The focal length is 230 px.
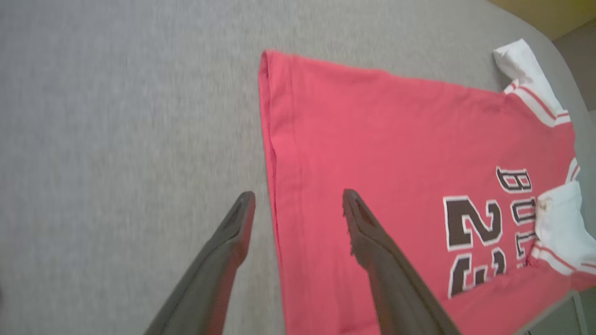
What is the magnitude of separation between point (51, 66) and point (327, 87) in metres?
0.164

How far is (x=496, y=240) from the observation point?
20.5 centimetres

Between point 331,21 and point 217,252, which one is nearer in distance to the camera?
point 217,252

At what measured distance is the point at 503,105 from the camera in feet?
0.789

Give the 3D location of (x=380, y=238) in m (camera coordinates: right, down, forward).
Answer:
(0.028, 0.020, 0.076)

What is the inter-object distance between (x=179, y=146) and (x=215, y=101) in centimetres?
3.5

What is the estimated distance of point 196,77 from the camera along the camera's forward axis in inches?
5.45

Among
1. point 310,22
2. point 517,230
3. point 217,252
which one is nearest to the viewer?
point 217,252

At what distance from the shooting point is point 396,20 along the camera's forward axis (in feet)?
0.710

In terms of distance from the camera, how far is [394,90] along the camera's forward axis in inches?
7.48

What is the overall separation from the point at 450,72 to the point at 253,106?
210 millimetres

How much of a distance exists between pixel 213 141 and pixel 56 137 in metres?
0.076

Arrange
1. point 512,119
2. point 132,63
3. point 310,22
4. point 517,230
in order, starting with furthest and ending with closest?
1. point 512,119
2. point 517,230
3. point 310,22
4. point 132,63

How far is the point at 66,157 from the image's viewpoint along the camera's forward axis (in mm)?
109

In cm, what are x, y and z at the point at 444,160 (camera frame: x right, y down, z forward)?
(12.7, -1.4, 19.4)

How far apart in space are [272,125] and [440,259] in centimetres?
16.6

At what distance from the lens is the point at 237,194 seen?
0.134 m

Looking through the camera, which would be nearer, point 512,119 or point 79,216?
point 79,216

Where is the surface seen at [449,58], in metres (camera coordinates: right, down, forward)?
(0.159, -0.124, 0.232)

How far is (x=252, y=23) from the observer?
0.160m

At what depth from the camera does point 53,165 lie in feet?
0.350

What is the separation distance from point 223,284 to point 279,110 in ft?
0.375

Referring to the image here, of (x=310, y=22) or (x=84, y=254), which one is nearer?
(x=84, y=254)
